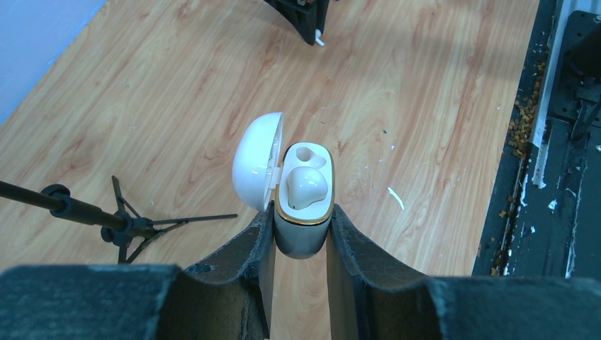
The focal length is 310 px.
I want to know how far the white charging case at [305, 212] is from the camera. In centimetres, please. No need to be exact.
approximately 11 centimetres
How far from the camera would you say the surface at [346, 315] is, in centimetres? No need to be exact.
approximately 8 centimetres
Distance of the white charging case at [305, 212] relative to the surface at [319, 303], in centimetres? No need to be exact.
approximately 29 centimetres
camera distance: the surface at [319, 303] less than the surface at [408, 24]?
yep
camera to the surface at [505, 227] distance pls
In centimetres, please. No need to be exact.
approximately 38 centimetres
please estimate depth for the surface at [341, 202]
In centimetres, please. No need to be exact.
approximately 40 centimetres
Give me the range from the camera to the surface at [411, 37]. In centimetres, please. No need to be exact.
approximately 48 centimetres
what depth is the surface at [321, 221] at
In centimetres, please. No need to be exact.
approximately 11 centimetres
